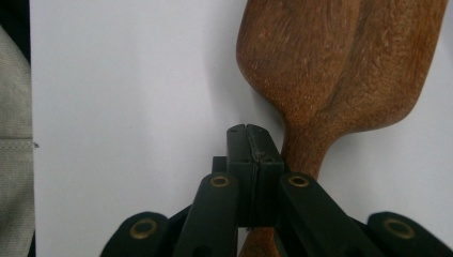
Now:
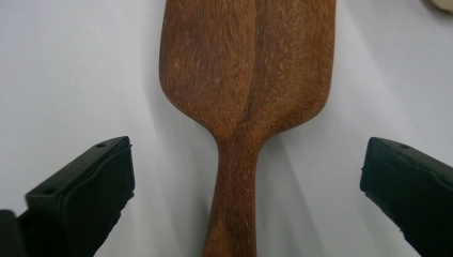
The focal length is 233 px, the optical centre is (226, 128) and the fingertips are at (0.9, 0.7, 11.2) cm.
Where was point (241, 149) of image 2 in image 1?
[314, 140]
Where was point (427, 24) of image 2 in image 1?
out of view
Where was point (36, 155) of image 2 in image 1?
[86, 120]
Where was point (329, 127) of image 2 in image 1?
[397, 140]
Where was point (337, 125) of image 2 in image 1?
[405, 140]
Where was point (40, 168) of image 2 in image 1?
[88, 134]
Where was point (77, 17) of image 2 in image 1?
out of view
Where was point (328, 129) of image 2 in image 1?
[396, 141]
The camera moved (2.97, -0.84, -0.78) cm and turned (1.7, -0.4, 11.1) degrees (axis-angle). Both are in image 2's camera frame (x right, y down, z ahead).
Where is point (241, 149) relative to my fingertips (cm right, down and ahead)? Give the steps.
Match in image 1: (314, 140)
Lens distortion: small
With the camera's turn undone = (314, 140) rotated by (-1.7, 0.4, -11.1) degrees = (317, 130)
Shift in x = 317 − 241 = 76 px
Pixels from centre = 317 − 226 = 91 px
Depth = (focal length × move right − pixels from centre × move ahead) / shift = (233 × 2.97 − 91 × (-0.78)) / 76 = (692.01 − (-70.98)) / 76 = 762.99 / 76 = 10.0 cm
Right of the camera = (x − centre x) × depth / focal length = (241 − 226) × 10.0 / 233 = 0.6 cm
Down from the camera = (y − centre y) × depth / focal length = (149 − 128) × 10.0 / 233 = 0.9 cm
Offset = (right, down, depth) − fingertips = (0.6, 0.9, 10.0) − (0.9, 0.7, 11.2) = (-0.3, 0.2, -1.2) cm
If I closed now, would that point be between the fingertips? yes
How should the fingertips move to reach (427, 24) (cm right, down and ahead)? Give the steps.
Match in image 1: out of view, so can't triangulate
Depth ≈ 15.4 cm
Right of the camera = (x − centre x) × depth / focal length = (427 − 226) × 15.4 / 233 = 13.3 cm
Down from the camera = (y − centre y) × depth / focal length = (24 − 128) × 15.4 / 233 = -6.9 cm
Offset = (right, down, depth) − fingertips = (13.3, -6.9, 15.4) − (0.9, 0.7, 11.2) = (12.4, -7.6, 4.2) cm
If I closed now, would that point be between the fingertips? no
